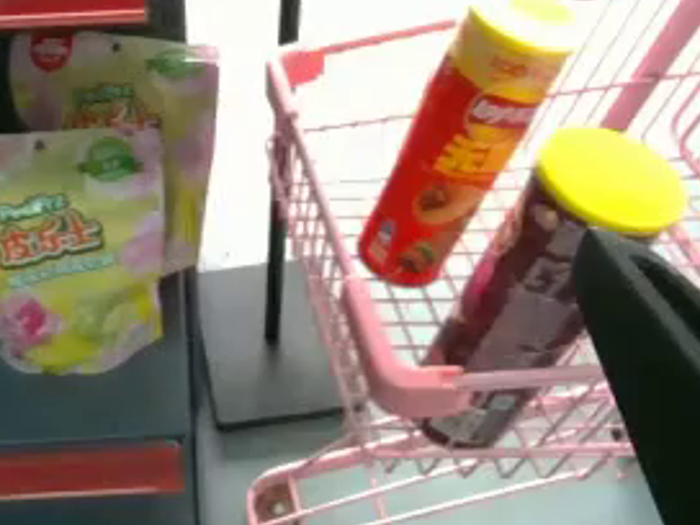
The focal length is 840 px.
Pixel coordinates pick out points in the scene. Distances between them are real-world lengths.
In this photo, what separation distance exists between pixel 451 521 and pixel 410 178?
2.372 ft

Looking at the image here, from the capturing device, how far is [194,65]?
0.654 metres

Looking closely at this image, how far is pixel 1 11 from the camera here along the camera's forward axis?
1.046 ft

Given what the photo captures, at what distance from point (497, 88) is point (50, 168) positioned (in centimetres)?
29.5

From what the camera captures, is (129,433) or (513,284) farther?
(129,433)

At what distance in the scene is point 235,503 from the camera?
1.123 m

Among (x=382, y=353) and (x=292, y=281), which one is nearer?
(x=382, y=353)

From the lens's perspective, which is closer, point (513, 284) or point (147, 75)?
point (513, 284)

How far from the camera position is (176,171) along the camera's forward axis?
2.245 ft

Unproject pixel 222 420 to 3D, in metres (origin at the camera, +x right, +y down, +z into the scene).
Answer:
(-0.187, 0.232, 1.214)

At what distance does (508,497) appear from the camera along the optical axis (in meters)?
1.200

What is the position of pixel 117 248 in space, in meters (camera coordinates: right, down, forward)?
(-0.168, -0.010, 0.590)

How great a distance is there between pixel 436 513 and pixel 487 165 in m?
0.727

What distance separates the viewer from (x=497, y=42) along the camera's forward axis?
501 mm

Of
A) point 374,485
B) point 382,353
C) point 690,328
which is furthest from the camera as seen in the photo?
point 374,485

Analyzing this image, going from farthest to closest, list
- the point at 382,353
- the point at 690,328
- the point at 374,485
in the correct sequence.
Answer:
the point at 374,485 → the point at 382,353 → the point at 690,328

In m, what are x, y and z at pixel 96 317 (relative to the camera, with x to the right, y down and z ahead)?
(-0.193, 0.043, 0.620)

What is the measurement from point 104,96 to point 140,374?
22.4 centimetres

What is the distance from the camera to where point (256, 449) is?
1202 mm

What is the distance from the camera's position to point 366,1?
214.1 centimetres

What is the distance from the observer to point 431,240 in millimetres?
597

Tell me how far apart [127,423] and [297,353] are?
0.691m

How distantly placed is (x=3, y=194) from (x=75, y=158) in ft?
0.185
